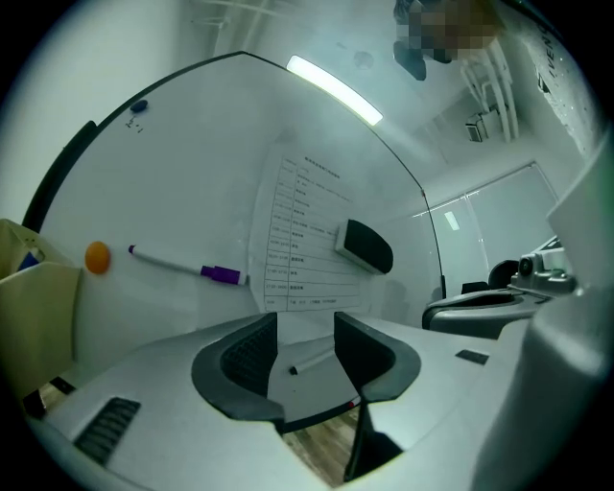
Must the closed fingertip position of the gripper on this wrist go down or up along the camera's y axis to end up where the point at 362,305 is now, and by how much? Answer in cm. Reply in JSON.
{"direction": "down", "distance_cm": 4.8}

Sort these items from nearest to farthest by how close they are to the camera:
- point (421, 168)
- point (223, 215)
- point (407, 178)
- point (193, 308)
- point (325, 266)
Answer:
point (193, 308)
point (223, 215)
point (325, 266)
point (407, 178)
point (421, 168)

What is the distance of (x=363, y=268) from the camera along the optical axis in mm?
240

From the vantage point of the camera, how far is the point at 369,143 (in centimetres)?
45.8

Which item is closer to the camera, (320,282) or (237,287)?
(237,287)

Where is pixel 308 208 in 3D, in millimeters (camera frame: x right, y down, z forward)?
(2, -51, 207)

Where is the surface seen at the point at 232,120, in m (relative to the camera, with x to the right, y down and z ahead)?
(-0.119, -0.199, 0.175)

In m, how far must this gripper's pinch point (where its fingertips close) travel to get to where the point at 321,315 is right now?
0.078

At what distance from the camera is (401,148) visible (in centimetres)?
175.7

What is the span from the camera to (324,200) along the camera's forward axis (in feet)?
0.751

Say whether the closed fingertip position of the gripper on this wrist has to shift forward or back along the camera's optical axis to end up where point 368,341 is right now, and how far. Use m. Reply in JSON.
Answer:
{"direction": "back", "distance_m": 0.052}

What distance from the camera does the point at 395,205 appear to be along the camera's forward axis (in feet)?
1.335

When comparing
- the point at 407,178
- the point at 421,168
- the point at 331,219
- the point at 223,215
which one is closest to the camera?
the point at 223,215

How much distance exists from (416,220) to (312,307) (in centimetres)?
59.5

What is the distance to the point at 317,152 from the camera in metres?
0.256

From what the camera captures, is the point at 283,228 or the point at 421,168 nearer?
the point at 283,228

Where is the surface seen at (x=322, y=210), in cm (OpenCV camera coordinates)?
(2.4, -5.2, 22.1)

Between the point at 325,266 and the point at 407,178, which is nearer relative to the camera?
the point at 325,266

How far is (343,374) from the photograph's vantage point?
0.555 ft

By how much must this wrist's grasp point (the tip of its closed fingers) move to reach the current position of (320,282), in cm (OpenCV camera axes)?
(1.0, -0.3, 7.7)

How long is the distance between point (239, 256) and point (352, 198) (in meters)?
0.234

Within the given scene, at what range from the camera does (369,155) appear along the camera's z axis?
409 millimetres

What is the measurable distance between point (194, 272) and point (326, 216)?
0.615 ft

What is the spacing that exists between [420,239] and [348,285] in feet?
1.566

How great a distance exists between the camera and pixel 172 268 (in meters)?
0.105

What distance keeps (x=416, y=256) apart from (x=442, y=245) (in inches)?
61.95

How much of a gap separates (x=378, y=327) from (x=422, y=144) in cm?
268.0
